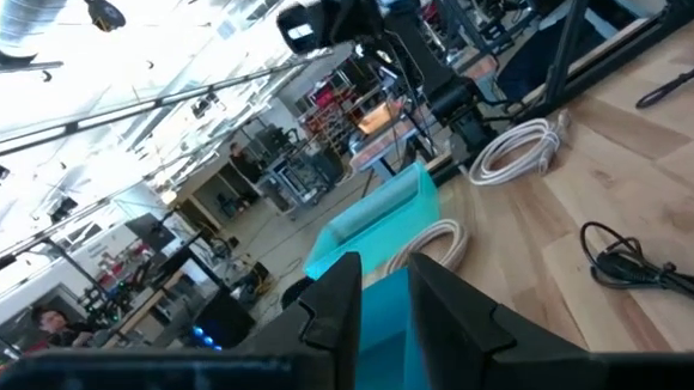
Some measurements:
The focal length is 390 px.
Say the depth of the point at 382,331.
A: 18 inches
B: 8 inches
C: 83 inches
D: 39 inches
A

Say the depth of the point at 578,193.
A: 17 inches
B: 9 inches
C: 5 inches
A

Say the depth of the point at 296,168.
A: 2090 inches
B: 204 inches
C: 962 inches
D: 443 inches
B

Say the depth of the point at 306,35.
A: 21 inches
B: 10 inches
A

